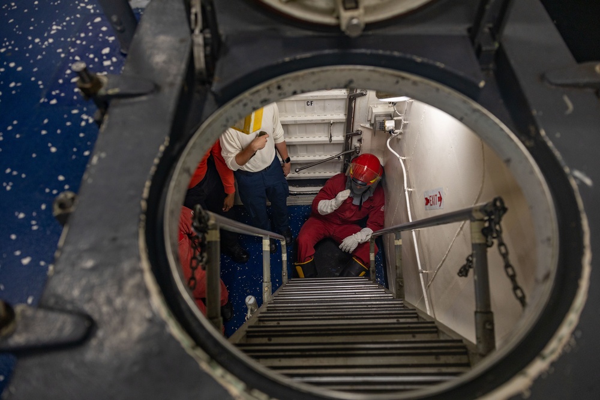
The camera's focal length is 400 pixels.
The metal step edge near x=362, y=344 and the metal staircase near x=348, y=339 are 0.11 metres apart.
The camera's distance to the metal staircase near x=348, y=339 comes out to 1.27 metres.
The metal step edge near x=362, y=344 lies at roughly 1.16 metres from the camera.
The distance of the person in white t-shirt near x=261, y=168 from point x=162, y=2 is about 1.44 metres.
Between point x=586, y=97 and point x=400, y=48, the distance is 0.50 metres.
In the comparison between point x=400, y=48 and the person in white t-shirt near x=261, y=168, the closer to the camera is point x=400, y=48.
